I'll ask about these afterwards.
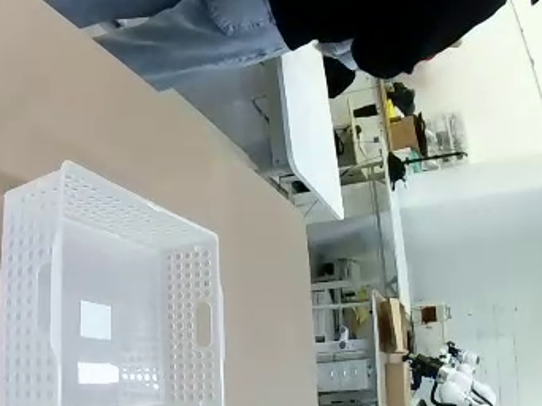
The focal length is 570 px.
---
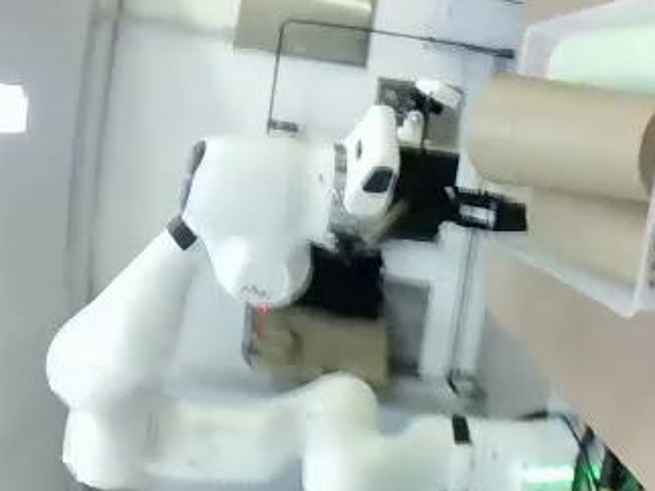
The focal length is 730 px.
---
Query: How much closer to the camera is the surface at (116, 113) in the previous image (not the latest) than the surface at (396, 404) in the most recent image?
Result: 3.48 m
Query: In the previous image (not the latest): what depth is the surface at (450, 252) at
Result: 4.48 m
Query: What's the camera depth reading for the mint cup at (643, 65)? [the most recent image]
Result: 0.44 m
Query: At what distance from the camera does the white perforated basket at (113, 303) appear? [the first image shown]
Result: 0.57 m
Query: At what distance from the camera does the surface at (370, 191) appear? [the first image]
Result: 4.36 m
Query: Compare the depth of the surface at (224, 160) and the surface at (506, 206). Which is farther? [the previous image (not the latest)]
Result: The surface at (506, 206)
